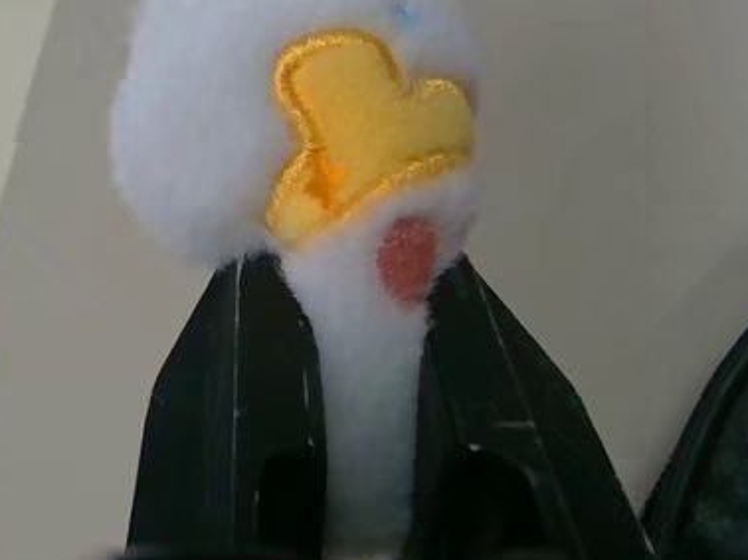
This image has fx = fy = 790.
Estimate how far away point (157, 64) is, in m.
0.080
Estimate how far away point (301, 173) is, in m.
0.074
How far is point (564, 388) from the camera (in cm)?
6.6
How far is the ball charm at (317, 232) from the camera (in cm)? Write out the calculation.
True size ≈ 3.5 cm
Endpoints: (122, 192), (453, 261)
Apparent size = √((453 − 122)² + (261 − 192)²) = 338 px
Depth = focal length × true size ÷ apparent size = 790 × 3.5 ÷ 338 = 8.2 cm
